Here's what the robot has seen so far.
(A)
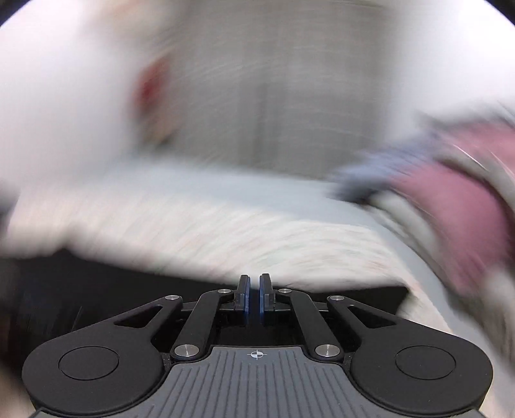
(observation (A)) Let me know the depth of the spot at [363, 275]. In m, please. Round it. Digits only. 0.4
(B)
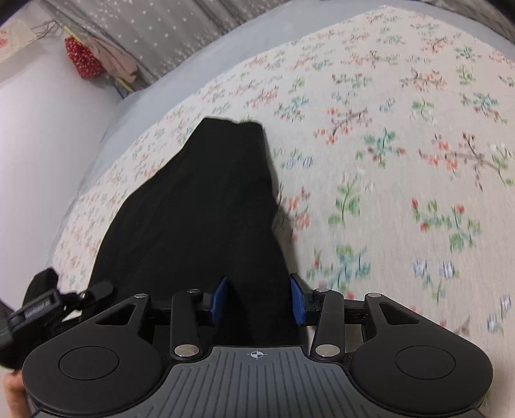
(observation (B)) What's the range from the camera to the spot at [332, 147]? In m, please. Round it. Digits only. 0.2
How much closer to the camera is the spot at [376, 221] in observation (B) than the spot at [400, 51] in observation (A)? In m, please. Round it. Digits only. 1.5
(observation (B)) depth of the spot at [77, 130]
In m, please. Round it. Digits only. 1.5
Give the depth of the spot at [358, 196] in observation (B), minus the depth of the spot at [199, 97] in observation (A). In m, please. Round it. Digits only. -2.0
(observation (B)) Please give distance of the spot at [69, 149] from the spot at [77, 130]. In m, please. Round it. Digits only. 0.2
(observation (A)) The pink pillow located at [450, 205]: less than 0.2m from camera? No
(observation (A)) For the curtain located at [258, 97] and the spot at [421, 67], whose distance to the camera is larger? curtain located at [258, 97]
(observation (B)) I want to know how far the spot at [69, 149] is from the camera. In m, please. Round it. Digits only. 1.4
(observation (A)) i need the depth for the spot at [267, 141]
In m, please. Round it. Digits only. 2.2
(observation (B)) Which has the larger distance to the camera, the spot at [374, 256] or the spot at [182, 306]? spot at [374, 256]
